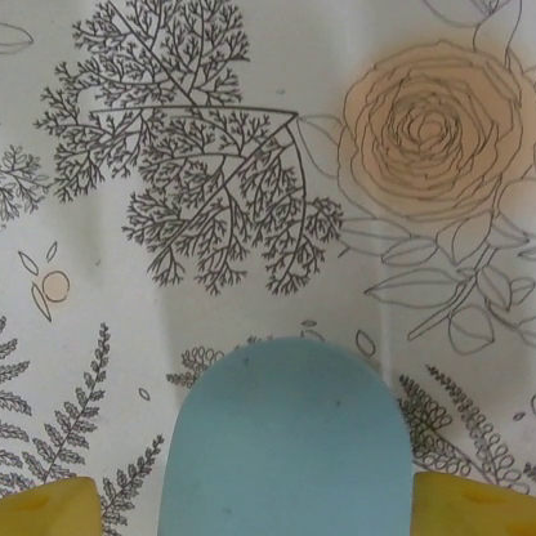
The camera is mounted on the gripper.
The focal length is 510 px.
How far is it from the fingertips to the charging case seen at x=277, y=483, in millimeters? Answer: 12 mm
